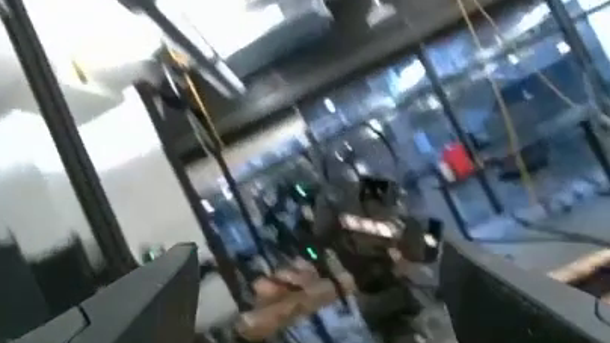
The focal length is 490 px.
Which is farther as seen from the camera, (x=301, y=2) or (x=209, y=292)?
(x=301, y=2)

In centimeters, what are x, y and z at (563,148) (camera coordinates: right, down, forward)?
(233.7, -20.2, 454.1)

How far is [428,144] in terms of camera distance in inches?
181.91

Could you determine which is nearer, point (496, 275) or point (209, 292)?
point (496, 275)

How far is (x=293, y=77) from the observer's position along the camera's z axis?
185.84 inches

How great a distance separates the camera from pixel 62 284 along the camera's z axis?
11.378ft

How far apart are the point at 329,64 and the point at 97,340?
475.4 cm

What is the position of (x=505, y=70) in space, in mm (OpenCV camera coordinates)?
(1817, -919, 4577)

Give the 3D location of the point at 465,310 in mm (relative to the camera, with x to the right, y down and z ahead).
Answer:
(35, 30, 107)

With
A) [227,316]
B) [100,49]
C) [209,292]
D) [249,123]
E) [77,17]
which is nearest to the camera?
[227,316]

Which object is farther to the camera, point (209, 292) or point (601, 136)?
point (601, 136)

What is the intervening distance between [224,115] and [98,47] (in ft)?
4.965

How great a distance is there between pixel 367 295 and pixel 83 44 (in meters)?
3.284

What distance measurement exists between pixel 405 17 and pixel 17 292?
3.885m

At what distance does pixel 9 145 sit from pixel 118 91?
90.7 cm

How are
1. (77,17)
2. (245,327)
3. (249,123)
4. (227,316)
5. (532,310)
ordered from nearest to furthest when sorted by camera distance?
1. (532,310)
2. (245,327)
3. (227,316)
4. (77,17)
5. (249,123)

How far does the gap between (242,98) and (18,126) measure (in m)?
1.956

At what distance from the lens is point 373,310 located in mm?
731

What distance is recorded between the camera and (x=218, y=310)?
2.225 metres

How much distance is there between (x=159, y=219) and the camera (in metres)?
3.370

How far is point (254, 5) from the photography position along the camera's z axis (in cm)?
415.5

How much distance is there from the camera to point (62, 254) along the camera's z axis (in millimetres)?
3536

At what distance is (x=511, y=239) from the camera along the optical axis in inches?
176.21
